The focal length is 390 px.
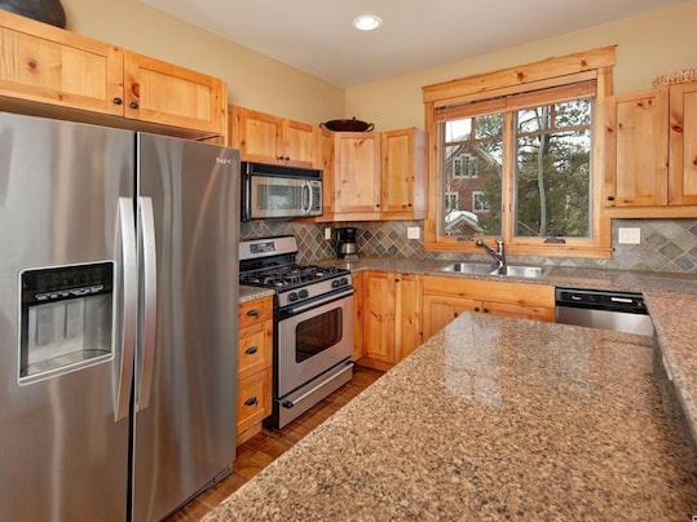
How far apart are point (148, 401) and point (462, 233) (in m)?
2.75

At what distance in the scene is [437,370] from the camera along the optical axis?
1083mm

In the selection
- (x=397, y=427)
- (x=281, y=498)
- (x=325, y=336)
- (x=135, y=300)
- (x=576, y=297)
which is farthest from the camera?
(x=325, y=336)

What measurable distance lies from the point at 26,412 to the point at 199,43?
246cm

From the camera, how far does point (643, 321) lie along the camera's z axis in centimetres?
213

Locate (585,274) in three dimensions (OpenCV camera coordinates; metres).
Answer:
(1.61, 0.09, 2.58)

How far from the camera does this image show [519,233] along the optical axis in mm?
3168

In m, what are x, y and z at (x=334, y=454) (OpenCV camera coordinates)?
(-0.02, 0.36, 0.73)

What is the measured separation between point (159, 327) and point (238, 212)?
0.68 metres

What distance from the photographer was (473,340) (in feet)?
4.32

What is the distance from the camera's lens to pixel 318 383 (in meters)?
2.76

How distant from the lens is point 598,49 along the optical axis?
107 inches

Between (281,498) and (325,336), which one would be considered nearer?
(281,498)

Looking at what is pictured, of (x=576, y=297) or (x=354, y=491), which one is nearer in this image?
(x=354, y=491)

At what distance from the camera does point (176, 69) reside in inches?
82.1

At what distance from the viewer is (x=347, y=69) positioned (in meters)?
3.49

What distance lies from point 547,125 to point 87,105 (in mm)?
3043

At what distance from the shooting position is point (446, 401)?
905mm

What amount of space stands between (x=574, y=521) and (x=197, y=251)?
1.67 meters

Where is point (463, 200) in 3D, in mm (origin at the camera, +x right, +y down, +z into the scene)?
(1047, -545, 3468)

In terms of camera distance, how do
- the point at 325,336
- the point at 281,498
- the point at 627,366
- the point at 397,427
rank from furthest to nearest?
the point at 325,336
the point at 627,366
the point at 397,427
the point at 281,498

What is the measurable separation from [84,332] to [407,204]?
2.55m

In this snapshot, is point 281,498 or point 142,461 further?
point 142,461
